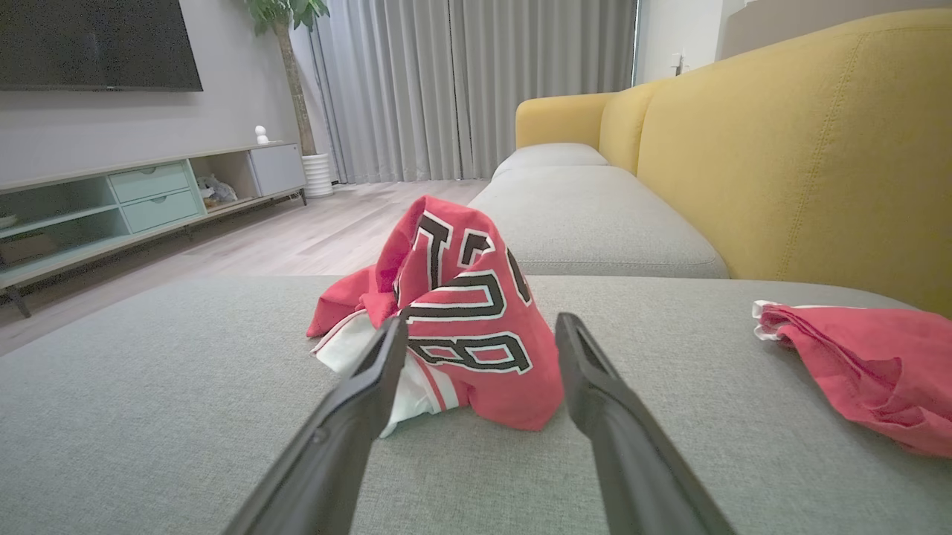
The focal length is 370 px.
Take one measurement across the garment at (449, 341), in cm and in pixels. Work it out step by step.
Real size: about 14.2 cm
Endpoints: (379, 258), (522, 429)
Size in the image = sqrt((522 - 379)^2 + (429 - 258)^2) = 223 px
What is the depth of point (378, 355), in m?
0.09
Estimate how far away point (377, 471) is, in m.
0.22
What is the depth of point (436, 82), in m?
3.42
